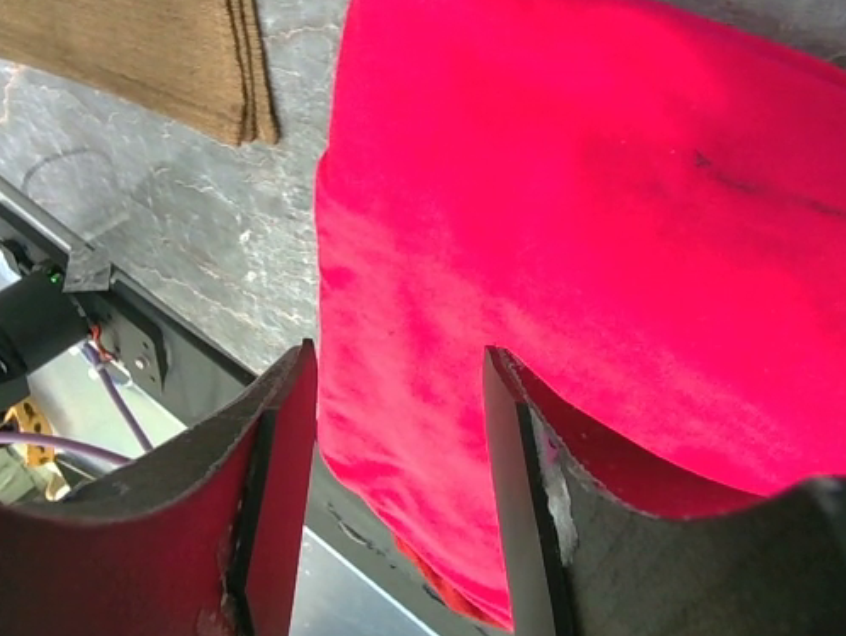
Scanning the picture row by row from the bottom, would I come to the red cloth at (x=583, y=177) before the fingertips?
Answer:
No
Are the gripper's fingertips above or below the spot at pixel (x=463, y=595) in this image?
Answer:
Above
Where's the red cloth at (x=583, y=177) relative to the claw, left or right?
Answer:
Right
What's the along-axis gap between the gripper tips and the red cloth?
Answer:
~0.045 m
